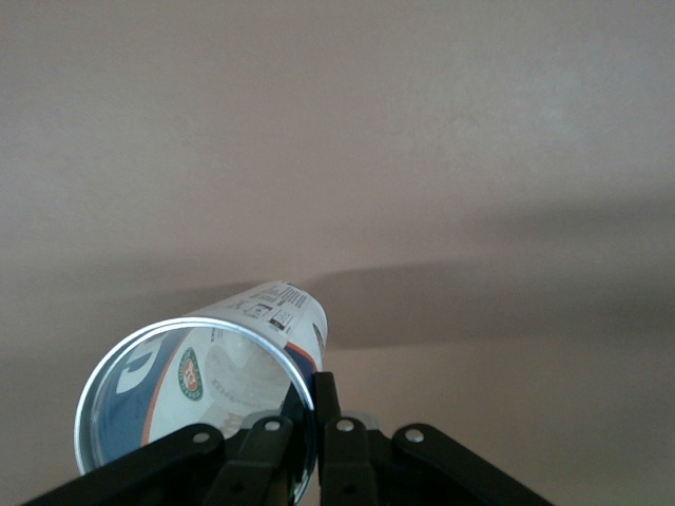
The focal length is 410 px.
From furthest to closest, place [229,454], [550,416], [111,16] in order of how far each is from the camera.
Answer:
[550,416], [111,16], [229,454]

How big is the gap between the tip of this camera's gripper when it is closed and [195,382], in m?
0.064

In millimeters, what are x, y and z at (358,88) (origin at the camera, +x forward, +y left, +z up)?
(355, -15, 148)

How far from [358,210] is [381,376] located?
0.164 m

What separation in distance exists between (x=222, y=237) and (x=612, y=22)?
1.279 feet

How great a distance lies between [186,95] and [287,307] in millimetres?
255

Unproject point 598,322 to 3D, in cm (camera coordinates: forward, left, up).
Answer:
(39.5, -25.1, -6.3)

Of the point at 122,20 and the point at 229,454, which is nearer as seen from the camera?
the point at 229,454

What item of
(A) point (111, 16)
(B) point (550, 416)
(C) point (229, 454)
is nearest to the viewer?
(C) point (229, 454)

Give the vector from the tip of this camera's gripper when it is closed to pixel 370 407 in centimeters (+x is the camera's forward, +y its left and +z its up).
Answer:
(24.1, -4.0, -8.7)

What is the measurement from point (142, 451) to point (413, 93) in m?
0.338

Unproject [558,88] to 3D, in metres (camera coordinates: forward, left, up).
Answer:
(0.358, -0.192, 0.150)

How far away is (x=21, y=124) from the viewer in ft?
1.161

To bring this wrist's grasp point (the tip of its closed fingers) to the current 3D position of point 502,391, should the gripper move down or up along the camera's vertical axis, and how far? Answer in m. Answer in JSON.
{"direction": "down", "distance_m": 0.072}

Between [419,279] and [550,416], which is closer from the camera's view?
[419,279]

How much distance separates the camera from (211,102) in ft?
1.162

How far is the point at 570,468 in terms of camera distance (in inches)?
16.59

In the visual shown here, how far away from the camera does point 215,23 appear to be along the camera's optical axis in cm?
34.3

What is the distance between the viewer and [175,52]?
13.63 inches

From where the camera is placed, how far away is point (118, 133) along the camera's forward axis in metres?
0.357

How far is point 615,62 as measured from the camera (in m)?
0.355

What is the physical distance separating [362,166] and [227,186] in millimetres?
122

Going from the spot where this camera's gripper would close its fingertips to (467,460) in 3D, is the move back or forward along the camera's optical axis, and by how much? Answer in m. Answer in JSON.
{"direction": "back", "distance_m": 0.061}

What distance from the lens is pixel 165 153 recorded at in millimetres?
360

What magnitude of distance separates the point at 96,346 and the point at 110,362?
0.290 metres

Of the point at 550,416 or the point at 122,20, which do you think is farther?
the point at 550,416

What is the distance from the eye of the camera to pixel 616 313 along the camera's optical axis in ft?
1.294
